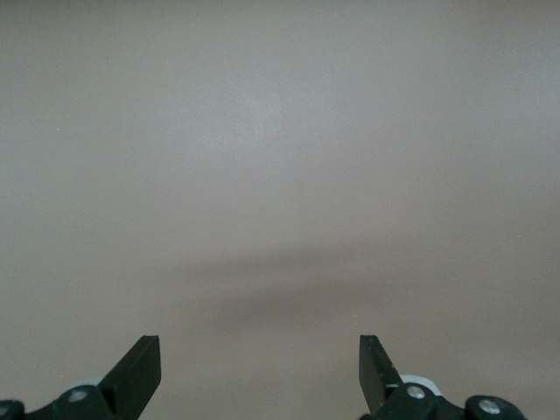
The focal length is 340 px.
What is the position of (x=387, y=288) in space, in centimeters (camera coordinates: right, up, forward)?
(19.3, -13.8, 62.7)

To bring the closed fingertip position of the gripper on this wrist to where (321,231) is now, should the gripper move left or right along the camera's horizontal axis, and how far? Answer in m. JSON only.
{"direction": "right", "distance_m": 0.080}

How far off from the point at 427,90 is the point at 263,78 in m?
0.283

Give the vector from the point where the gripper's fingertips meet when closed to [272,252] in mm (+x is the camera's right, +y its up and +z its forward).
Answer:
(-8, -7, 446)

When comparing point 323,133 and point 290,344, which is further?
point 290,344

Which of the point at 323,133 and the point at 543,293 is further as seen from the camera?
the point at 543,293

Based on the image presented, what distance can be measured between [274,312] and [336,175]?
0.274 m

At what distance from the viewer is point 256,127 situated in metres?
0.581

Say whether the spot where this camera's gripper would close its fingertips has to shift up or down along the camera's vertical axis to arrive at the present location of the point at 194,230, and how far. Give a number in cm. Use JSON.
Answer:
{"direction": "up", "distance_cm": 3.3}

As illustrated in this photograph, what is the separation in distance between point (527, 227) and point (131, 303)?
740 millimetres

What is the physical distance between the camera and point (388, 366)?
0.396 feet

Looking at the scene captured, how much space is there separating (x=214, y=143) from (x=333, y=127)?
20.7cm

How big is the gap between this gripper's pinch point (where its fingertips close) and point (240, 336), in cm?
49.7

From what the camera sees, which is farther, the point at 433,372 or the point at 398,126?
the point at 433,372

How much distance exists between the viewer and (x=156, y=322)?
2.028 ft

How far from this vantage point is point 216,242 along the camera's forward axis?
0.604 meters

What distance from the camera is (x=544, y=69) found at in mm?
587

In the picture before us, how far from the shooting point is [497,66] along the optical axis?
1.913ft

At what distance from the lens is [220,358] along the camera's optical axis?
63.1cm

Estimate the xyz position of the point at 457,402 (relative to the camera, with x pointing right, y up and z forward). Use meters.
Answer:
(0.342, -0.369, 0.658)

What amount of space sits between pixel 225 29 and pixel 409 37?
0.312 metres

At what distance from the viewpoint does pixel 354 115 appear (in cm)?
58.5

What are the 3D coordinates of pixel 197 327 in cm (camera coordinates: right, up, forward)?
(-15.7, -21.0, 62.2)

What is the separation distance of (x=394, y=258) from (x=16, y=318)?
27.29 inches

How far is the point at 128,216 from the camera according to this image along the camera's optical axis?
59.2 cm
